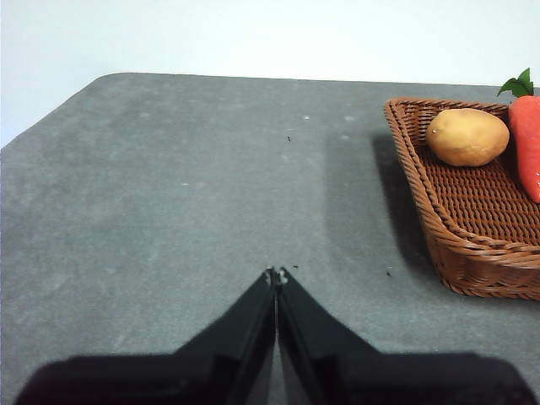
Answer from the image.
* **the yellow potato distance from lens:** 39.4 centimetres
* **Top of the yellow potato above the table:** 6.6 centimetres
